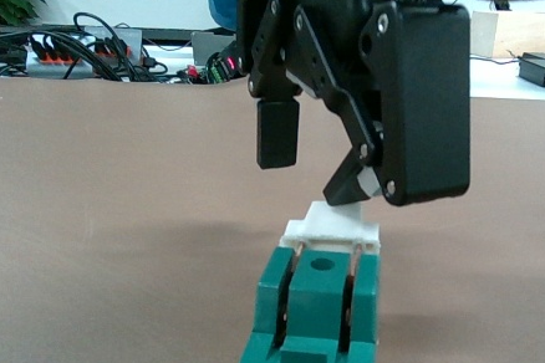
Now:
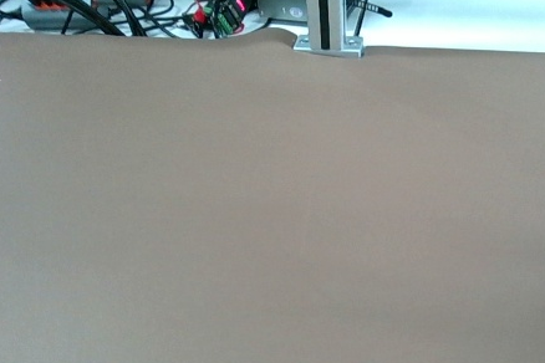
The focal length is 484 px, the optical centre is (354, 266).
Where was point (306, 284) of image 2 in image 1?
[311, 198]
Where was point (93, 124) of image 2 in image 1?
[95, 120]
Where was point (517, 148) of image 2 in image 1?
[486, 136]
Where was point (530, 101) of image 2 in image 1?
[491, 116]
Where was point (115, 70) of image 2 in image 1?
[115, 95]
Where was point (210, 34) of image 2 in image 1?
[202, 84]
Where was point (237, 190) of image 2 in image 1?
[237, 153]
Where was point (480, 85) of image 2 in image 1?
hidden
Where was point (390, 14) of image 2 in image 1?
hidden
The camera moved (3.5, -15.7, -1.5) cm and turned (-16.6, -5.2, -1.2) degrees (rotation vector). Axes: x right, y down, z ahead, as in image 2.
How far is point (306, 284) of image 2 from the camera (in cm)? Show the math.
Same point in image 1: (311, 198)
Lens distortion: small
With the camera's turn undone = (311, 198) rotated by (16.6, 5.2, 1.2) degrees = (357, 44)
Parallax in y = 44 - 284 = -240 px
Pixels from centre = 44 - 266 = -222 px
Depth = (focal length × move down - pixels from centre × move ahead) / parallax = (484 × (-15.7) - (-222) × (-1.5)) / (-240) = (-7598.8 - 333) / (-240) = -7931.8 / (-240) = 33.0 cm
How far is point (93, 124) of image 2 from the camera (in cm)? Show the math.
Same point in image 1: (95, 120)
Lens distortion: small
With the camera's turn undone = (95, 120) rotated by (16.6, 5.2, 1.2) degrees = (122, -47)
Parallax in y = -47 - 124 = -171 px
Pixels from centre = -47 - 266 = -313 px
Depth = (focal length × move down - pixels from centre × move ahead) / parallax = (484 × (-15.7) - (-313) × (-1.5)) / (-171) = (-7598.8 - 469.5) / (-171) = -8068.3 / (-171) = 47.2 cm
